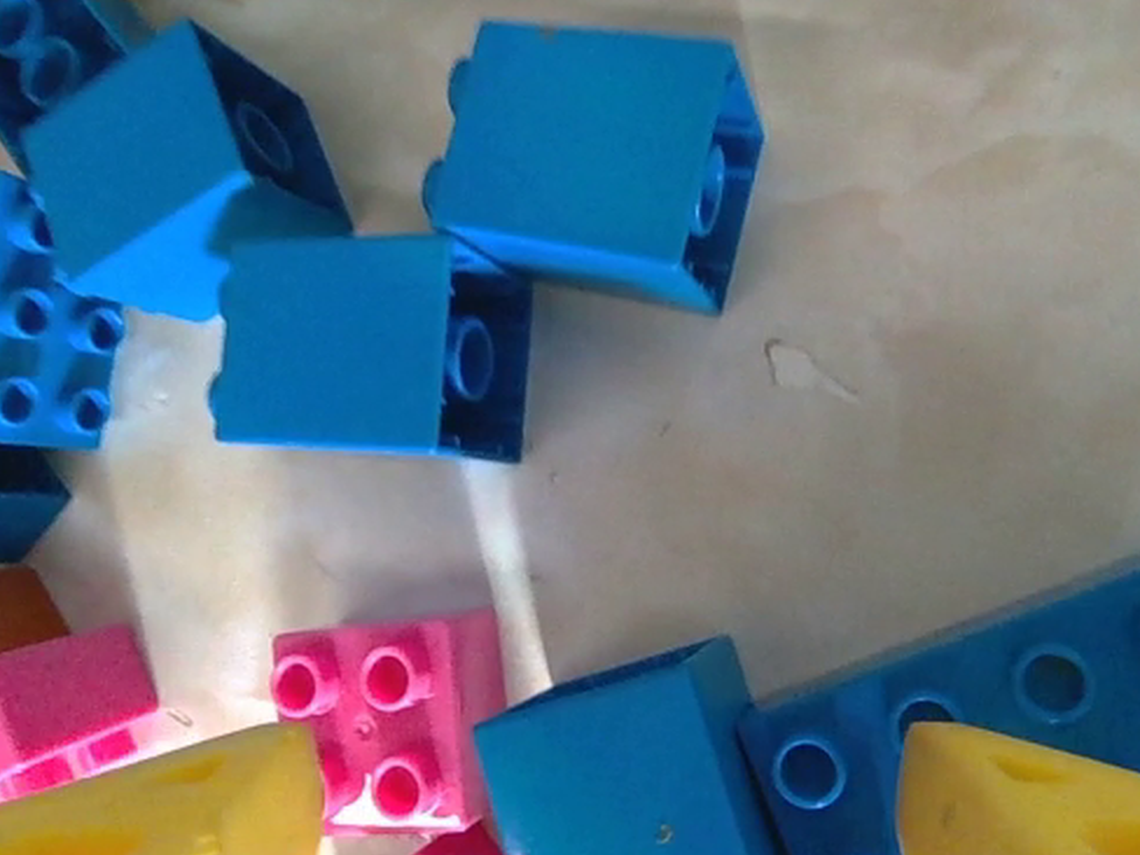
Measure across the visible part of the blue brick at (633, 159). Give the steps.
Actual span ≈ 4.9 cm
Endpoints: (454, 122), (751, 184)
Span in the image = √((751 − 454)² + (184 − 122)²) = 303 px
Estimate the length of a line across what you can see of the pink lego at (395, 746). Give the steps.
Actual span ≈ 3.0 cm
Endpoints: (380, 624), (406, 830)
Span in the image = √((406 − 380)² + (830 − 624)²) = 208 px
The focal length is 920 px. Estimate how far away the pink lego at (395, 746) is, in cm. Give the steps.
Depth = focal length × actual span / span in the image = 920 × 3.0 / 208 = 13.3 cm
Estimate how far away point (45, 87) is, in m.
0.172
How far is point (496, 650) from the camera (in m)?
0.154
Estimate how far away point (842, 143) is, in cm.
14.7
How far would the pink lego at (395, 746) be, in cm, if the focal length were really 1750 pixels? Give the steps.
Depth = focal length × actual span / span in the image = 1750 × 3.0 / 208 = 25.2 cm
